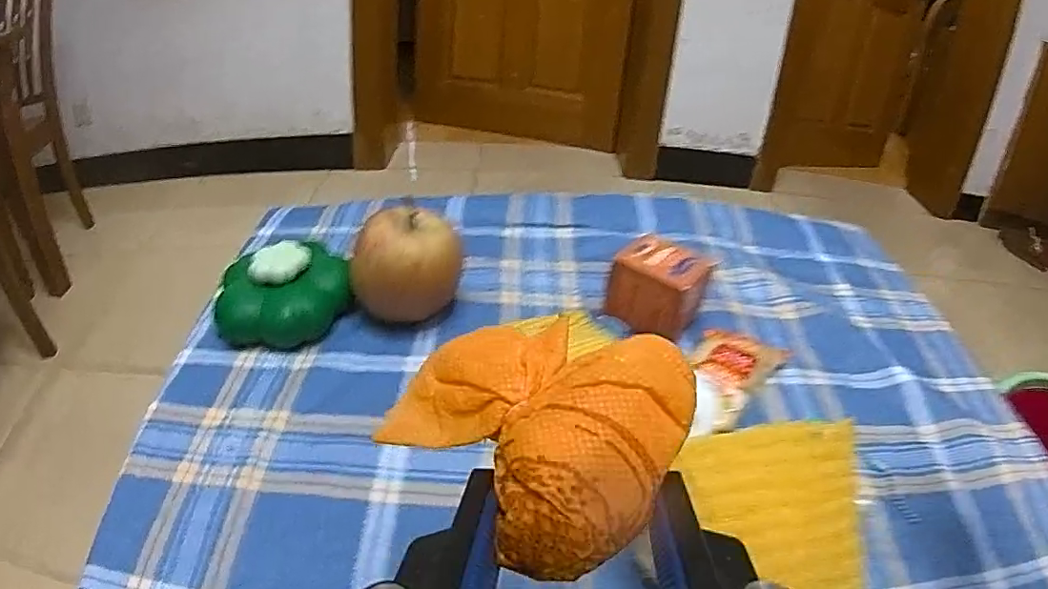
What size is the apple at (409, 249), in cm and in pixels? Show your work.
Physical size: about 7.0 cm
Edge pixels: (390, 323), (421, 207)
Size in the image = sqrt((421 - 390)^2 + (323 - 207)^2) = 120 px
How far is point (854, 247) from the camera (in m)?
0.487
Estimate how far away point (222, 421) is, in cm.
26.1
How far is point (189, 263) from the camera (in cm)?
131.2
